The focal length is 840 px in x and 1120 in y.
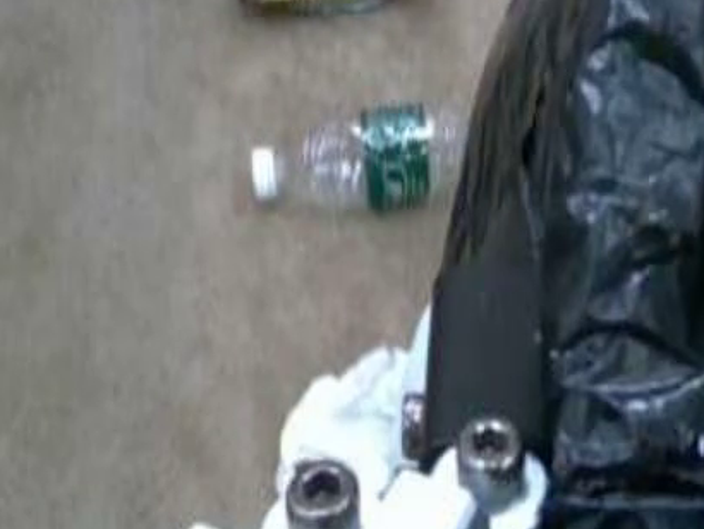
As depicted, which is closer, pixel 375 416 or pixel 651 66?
pixel 651 66

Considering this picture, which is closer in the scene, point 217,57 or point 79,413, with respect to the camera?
point 79,413

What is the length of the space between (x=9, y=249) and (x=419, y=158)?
324mm

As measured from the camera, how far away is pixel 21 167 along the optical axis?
28.85 inches

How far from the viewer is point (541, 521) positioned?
92 millimetres

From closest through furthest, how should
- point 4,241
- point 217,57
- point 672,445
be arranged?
point 672,445, point 4,241, point 217,57

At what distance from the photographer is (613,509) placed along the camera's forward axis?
88mm

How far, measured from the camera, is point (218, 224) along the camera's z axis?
28.07 inches

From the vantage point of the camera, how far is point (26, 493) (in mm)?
601

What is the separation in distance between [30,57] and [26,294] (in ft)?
0.651

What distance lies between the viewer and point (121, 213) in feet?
2.341

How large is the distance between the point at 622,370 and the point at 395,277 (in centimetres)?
59.4

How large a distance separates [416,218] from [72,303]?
0.899ft

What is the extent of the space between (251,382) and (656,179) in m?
0.555

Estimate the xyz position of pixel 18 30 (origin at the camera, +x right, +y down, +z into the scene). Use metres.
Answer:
(-0.297, -0.160, 0.808)

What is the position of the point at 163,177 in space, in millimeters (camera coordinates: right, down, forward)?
(-153, -55, 733)

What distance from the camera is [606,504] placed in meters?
0.089

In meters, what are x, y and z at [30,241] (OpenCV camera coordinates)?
(-0.246, -0.014, 0.698)

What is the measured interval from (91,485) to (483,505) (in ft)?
1.813

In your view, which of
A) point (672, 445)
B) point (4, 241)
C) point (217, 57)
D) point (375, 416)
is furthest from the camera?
point (217, 57)

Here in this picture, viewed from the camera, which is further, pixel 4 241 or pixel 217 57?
pixel 217 57

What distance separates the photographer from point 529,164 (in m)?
0.124

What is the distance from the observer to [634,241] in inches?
4.00
